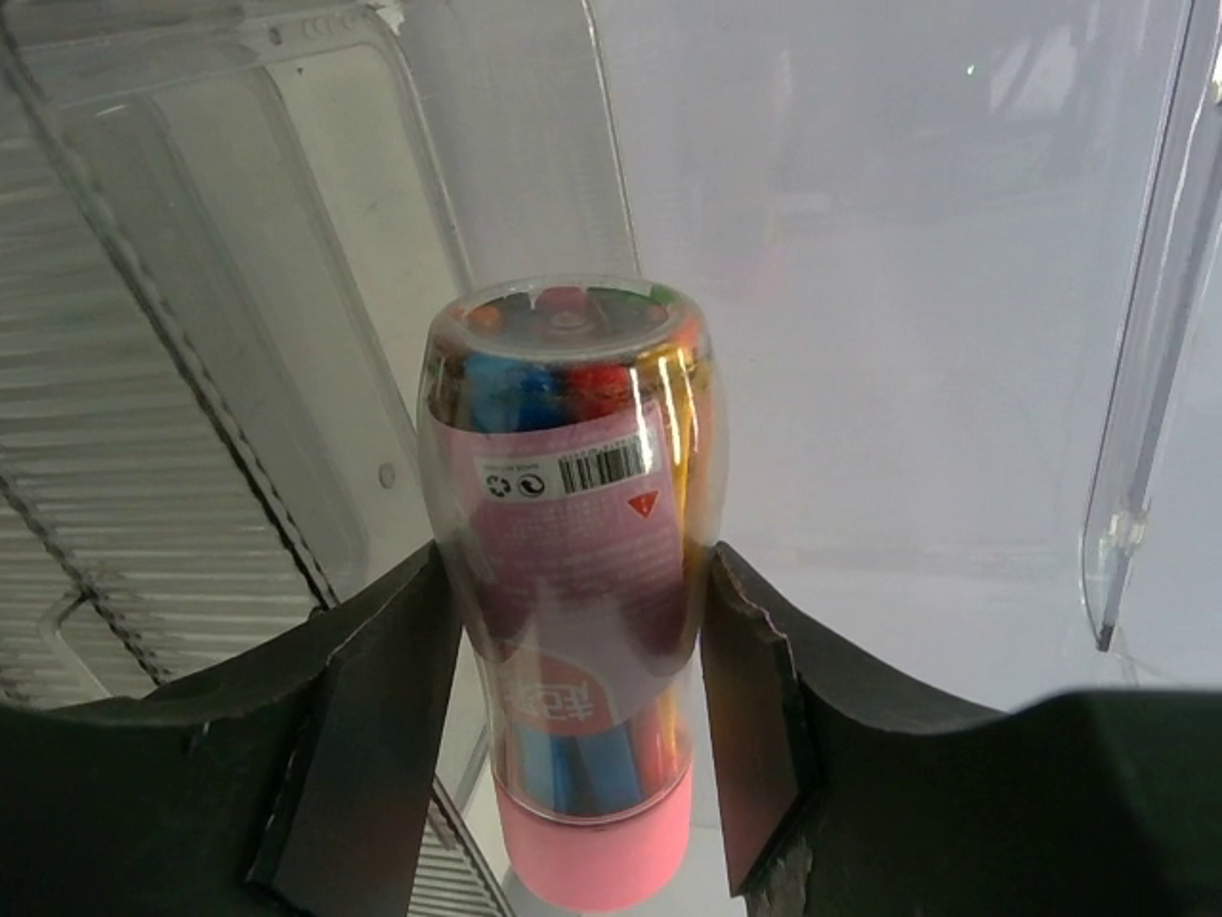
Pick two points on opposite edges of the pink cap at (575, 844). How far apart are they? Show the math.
Real size: about 3.7 cm
Endpoints: (509, 850), (688, 836)
Size in the image = sqrt((688 - 509)^2 + (850 - 836)^2) = 180 px
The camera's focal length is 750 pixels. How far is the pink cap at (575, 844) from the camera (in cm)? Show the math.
Depth = focal length * real size / size in the image = 750 * 3.7 / 180 = 15.4 cm
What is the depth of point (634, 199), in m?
0.251
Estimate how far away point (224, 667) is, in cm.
8.4
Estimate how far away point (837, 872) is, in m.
0.061
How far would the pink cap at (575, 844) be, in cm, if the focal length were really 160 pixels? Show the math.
Depth = focal length * real size / size in the image = 160 * 3.7 / 180 = 3.3 cm
